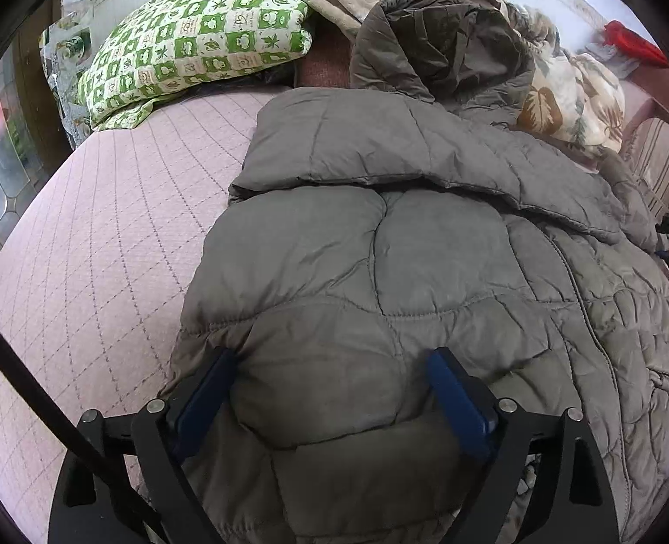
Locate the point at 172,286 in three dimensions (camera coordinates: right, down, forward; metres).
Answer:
(-0.104, 0.009, 0.148)

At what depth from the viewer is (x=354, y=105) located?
0.178 metres

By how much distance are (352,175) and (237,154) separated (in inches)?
6.50

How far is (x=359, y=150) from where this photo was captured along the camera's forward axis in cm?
14.9

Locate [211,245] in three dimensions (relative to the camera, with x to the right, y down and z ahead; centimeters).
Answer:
(-6.0, -1.3, 11.9)

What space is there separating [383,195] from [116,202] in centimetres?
26.7

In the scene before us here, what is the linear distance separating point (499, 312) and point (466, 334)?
2.3cm

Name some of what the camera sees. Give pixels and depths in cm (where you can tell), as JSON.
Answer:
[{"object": "leaf-print blanket", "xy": [568, 100]}, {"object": "grey quilted jacket", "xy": [421, 269], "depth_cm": 11.7}, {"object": "pink quilted bedspread", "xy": [105, 246], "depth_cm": 16.5}, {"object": "hood", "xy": [438, 44]}]

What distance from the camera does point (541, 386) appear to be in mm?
77

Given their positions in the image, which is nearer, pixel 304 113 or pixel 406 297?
pixel 406 297

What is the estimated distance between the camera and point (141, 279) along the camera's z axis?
14.9 cm

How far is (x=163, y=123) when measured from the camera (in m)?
0.316

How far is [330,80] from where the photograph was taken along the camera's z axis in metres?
0.381

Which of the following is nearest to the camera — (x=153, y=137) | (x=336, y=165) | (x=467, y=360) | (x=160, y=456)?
(x=160, y=456)

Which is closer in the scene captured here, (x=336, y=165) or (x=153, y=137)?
(x=336, y=165)

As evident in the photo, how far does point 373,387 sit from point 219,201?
18.6 centimetres

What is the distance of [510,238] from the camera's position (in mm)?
143

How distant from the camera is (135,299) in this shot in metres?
0.139
